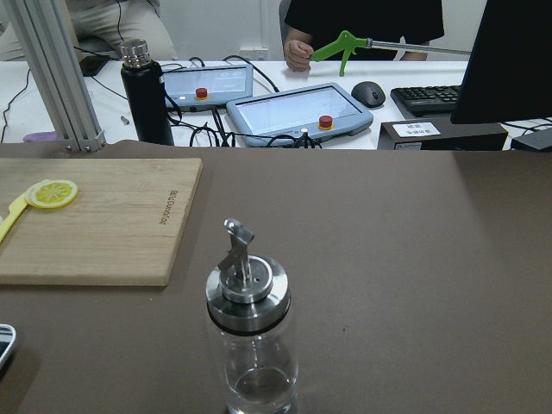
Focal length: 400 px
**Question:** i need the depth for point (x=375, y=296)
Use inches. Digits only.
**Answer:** 17.2

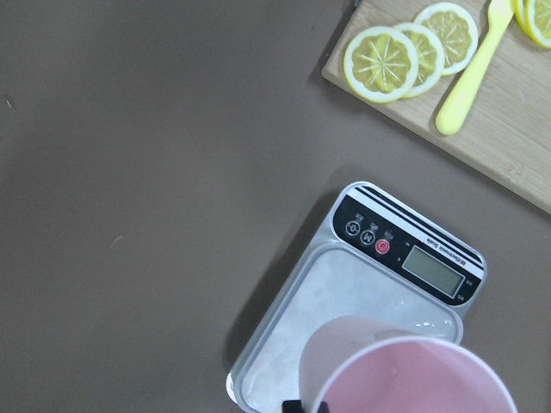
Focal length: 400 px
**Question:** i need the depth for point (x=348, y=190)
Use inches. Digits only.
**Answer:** 12.5

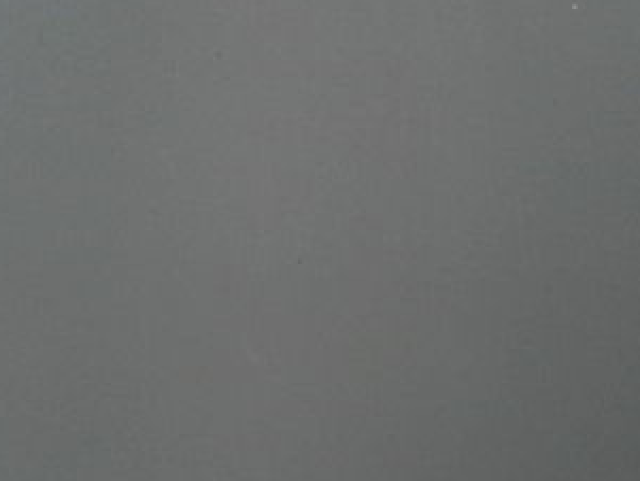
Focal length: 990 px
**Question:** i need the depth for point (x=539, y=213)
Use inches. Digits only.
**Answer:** 15.1

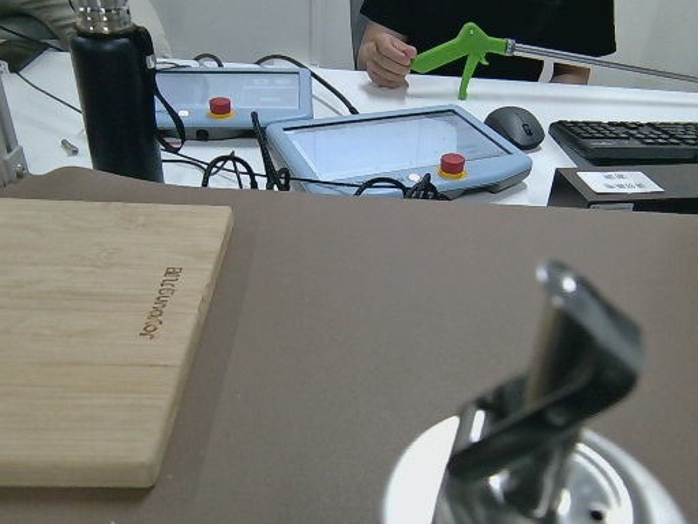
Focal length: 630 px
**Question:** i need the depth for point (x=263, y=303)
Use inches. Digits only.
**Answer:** 16.3

